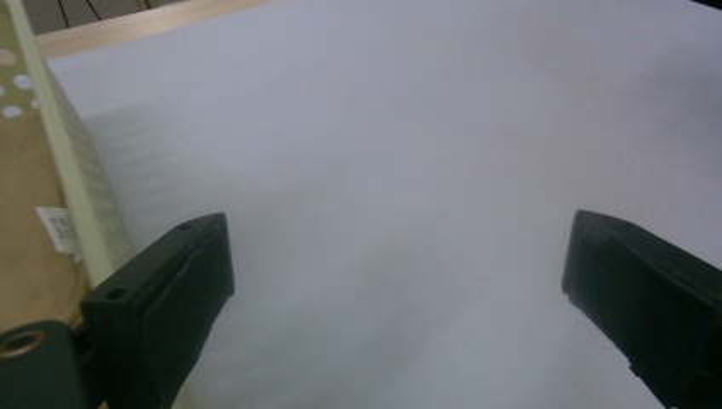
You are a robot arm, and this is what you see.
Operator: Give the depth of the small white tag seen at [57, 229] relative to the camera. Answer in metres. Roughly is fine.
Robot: Approx. 0.16 metres.
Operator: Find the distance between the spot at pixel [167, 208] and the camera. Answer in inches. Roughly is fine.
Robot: Approx. 9 inches.
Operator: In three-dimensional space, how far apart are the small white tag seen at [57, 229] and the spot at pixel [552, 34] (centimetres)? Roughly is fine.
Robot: Approx. 43 centimetres.
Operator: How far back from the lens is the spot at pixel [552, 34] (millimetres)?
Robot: Approx. 372 millimetres.
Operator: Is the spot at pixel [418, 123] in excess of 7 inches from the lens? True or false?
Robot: True.
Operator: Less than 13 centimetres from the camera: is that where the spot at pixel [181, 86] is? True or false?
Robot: False.
